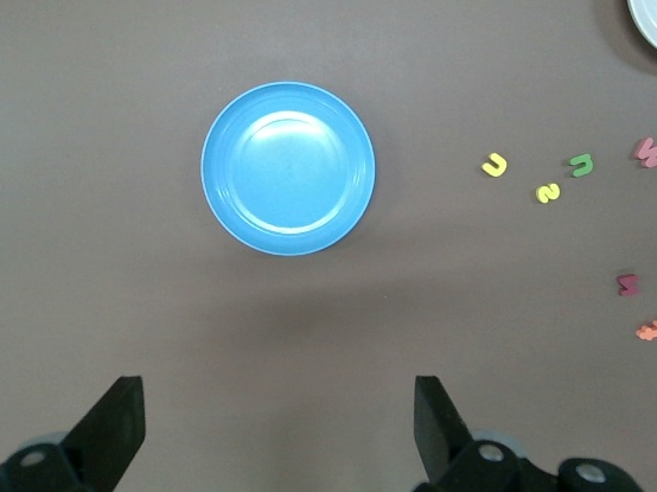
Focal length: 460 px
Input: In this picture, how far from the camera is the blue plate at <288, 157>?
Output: approx. 0.536 meters
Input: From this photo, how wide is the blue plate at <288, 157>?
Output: approx. 0.195 meters
